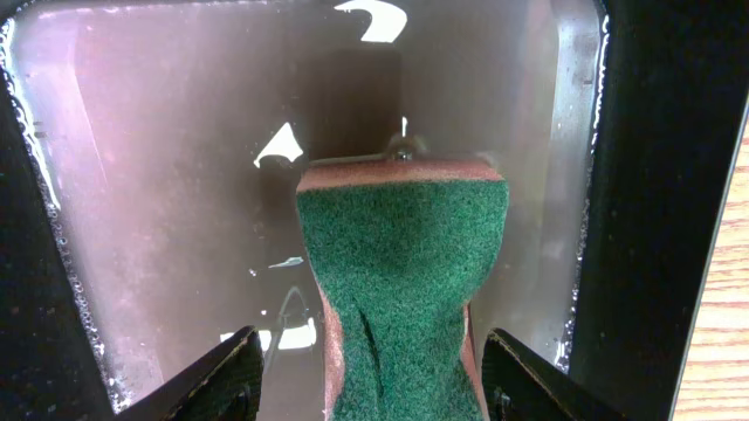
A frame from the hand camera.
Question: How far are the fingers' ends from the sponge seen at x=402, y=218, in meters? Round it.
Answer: approximately 0.03m

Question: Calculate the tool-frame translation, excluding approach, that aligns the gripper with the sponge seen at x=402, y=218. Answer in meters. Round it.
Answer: 0.01m to the right and 0.03m up

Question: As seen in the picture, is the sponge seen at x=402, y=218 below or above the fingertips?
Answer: above

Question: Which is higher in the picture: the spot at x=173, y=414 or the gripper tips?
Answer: the gripper tips

